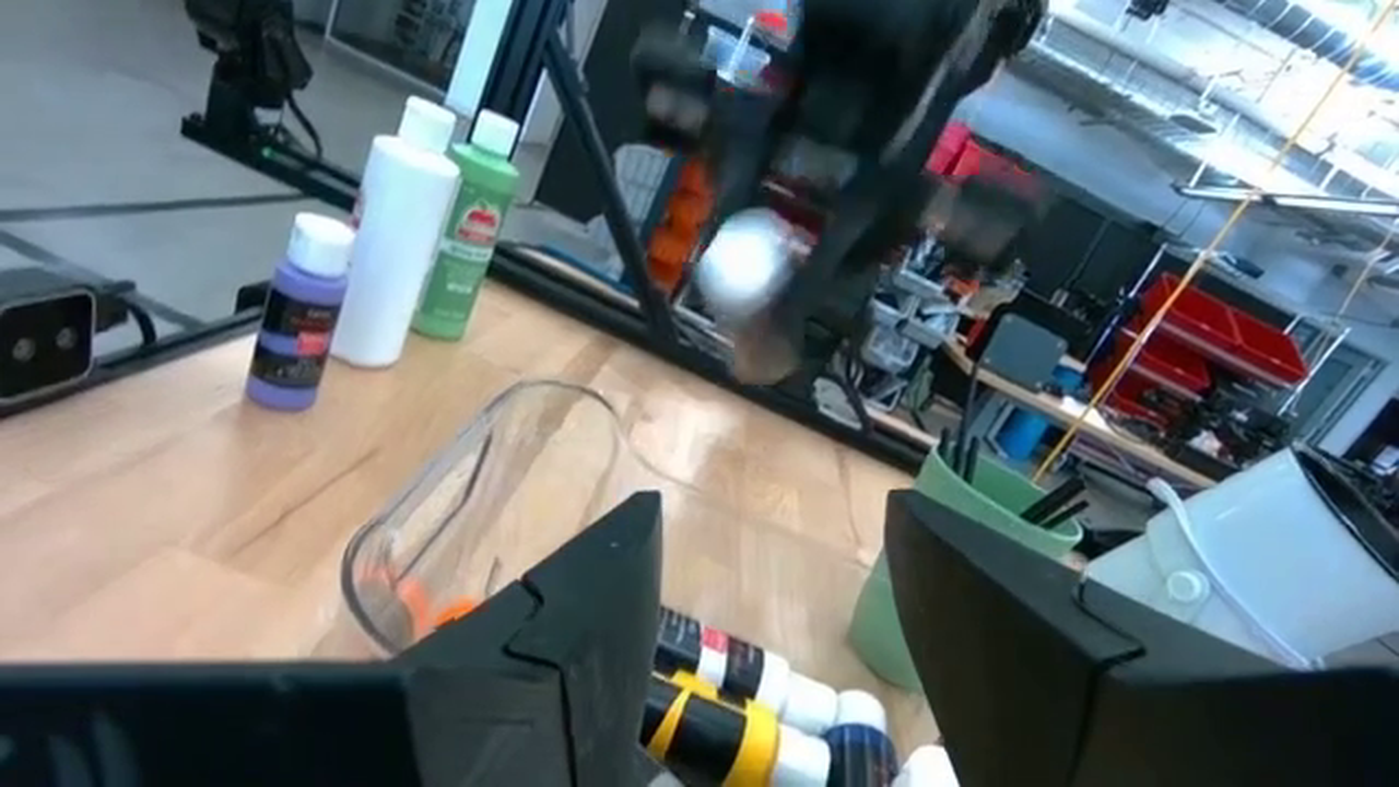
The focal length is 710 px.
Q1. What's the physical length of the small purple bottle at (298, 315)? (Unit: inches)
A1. It's 4.0 inches long.

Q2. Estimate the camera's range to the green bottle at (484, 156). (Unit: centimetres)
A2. Roughly 47.9 centimetres.

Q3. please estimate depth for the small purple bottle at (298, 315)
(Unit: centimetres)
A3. That's 34.8 centimetres.

